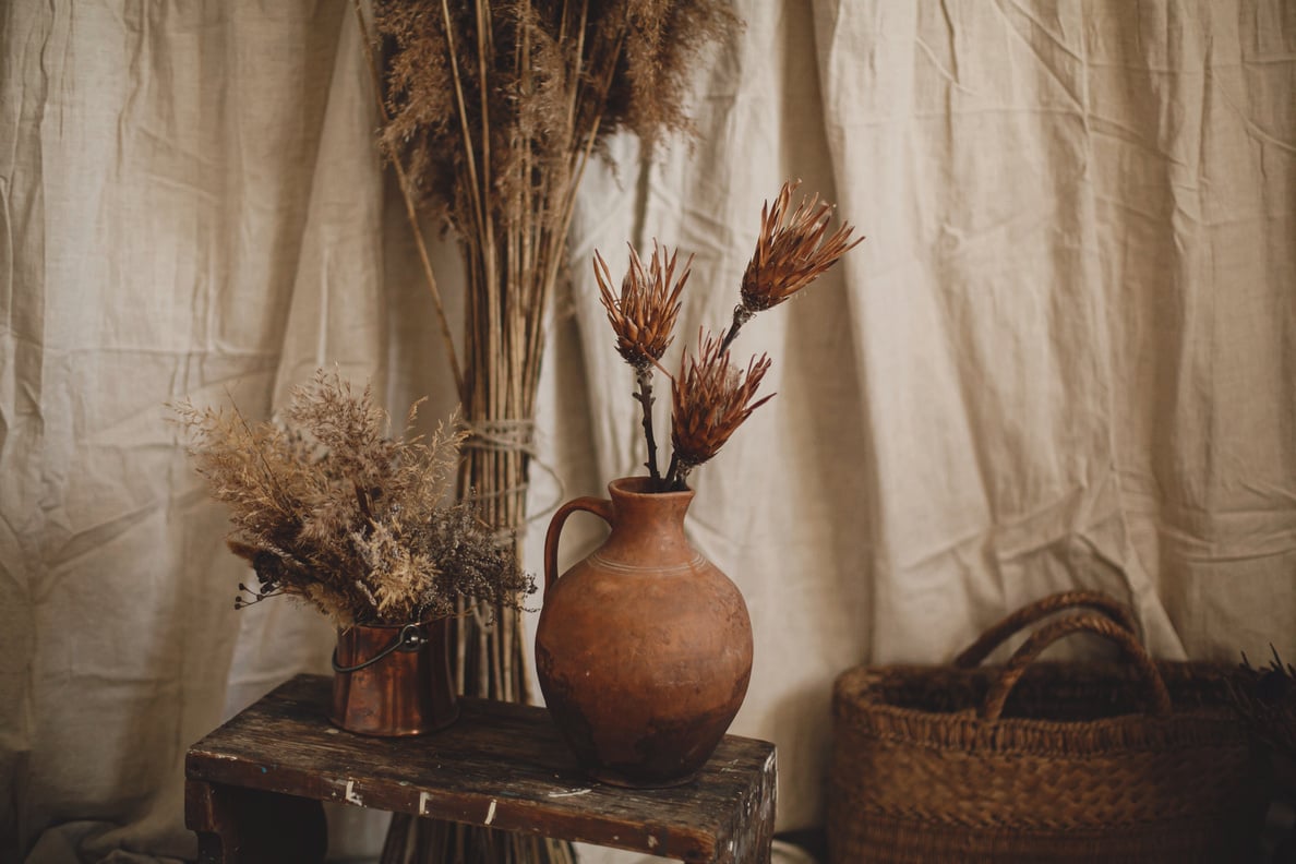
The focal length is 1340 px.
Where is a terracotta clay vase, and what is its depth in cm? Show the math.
Pixel: (642, 643)
Opposite edges: (628, 479), (652, 786)
Span in the image = √((652 - 628)² + (786 - 479)²) = 308 px
True span ≈ 24.5 cm
Depth = focal length · true span / span in the image = 1340 · 24.5 / 308 = 106.6 cm
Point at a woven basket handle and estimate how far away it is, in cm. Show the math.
Pixel: (1067, 630)
Opposite edges: (1004, 668), (1150, 657)
Span in the image = √((1150 - 1004)² + (668 - 657)²) = 146 px
True span ≈ 14.6 cm
Depth = focal length · true span / span in the image = 1340 · 14.6 / 146 = 134.0 cm
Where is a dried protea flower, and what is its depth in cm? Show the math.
Pixel: (709, 405)
Opposite edges: (673, 486), (728, 352)
Span in the image = √((728 - 673)² + (486 - 352)²) = 145 px
True span ≈ 11.3 cm
Depth = focal length · true span / span in the image = 1340 · 11.3 / 145 = 104.4 cm
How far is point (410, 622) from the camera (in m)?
1.16
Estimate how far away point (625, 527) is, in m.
1.10
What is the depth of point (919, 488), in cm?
144.5
